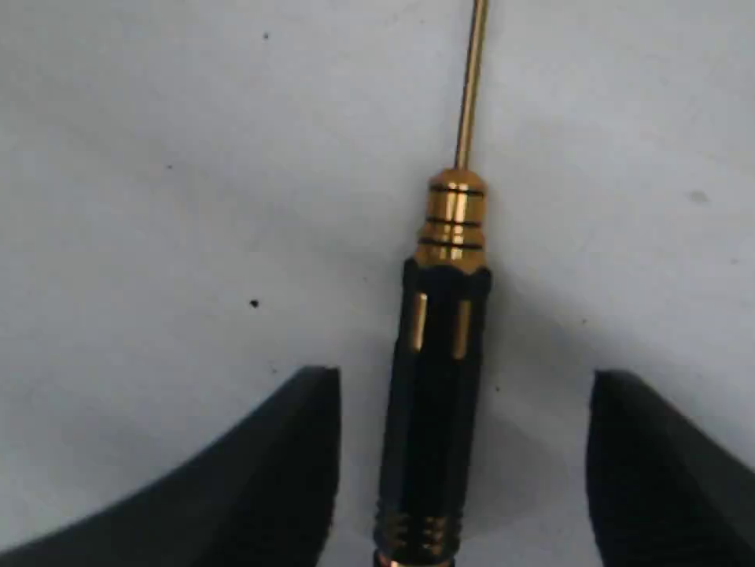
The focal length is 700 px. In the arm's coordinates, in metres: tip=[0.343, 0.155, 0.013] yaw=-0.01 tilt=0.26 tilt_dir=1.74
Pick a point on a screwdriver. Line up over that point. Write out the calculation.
Screwdriver: at (436, 370)
Where the gripper would land: (467, 387)
Error right in the picture ≈ -0.006 m
Error up in the picture ≈ 0.003 m
Picture right, in the arm's axes = (cos(yaw), sin(yaw)) = (cos(-0.01), sin(-0.01)) = (1.000, -0.010)
Picture up, in the arm's axes = (-sin(yaw), cos(yaw)) = (0.010, 1.000)
Move = error right · picture right + error up · picture up = -0.006 · (1.000, -0.010) + 0.003 · (0.010, 1.000) = (-0.006, 0.003) m
Goal = tip + move = (0.343, 0.155) + (-0.006, 0.003) = (0.337, 0.158) m
Distance to move = √((-0.006)² + 0.003²) = 0.007 m
Lined up before moving (within 0.02 m)? 0.007 < 0.02, so yes
